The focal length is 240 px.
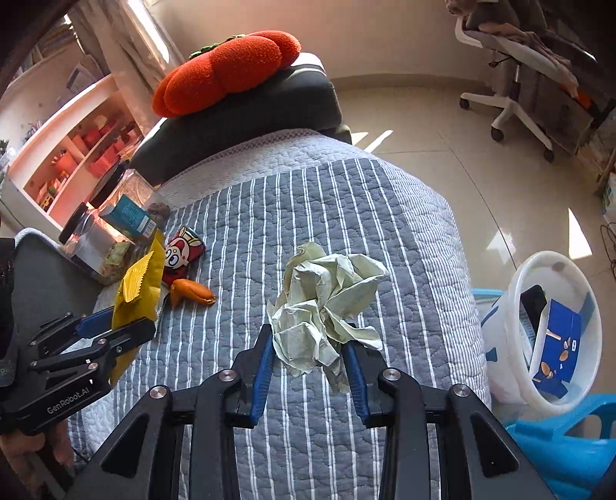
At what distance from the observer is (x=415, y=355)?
8.20 inches

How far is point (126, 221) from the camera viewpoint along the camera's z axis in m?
0.315

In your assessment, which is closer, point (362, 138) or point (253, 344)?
point (253, 344)

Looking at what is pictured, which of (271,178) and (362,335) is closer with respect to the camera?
(362,335)

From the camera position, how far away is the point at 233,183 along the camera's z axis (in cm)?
38.3

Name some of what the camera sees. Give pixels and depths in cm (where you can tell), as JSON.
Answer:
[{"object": "white bin", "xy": [546, 327]}, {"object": "pale green paper wad", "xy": [327, 308], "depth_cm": 10.3}, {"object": "blue plastic stool", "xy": [569, 446]}, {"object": "orange cushion", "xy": [226, 65]}]

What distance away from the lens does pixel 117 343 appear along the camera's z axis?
0.113 meters

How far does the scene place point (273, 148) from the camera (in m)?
0.417

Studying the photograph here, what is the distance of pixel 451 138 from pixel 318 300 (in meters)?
1.014

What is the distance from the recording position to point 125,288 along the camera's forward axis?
122 millimetres

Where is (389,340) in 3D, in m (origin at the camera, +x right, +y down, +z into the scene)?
(0.080, 0.070, 0.221)

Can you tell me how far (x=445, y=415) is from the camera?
60 mm

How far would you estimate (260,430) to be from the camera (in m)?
0.202

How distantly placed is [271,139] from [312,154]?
0.421 ft

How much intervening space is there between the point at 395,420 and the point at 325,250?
0.783ft

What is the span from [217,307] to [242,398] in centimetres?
24.1

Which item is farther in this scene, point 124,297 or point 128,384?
point 128,384

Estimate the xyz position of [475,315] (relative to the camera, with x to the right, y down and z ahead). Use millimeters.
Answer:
(181, 50, 210)
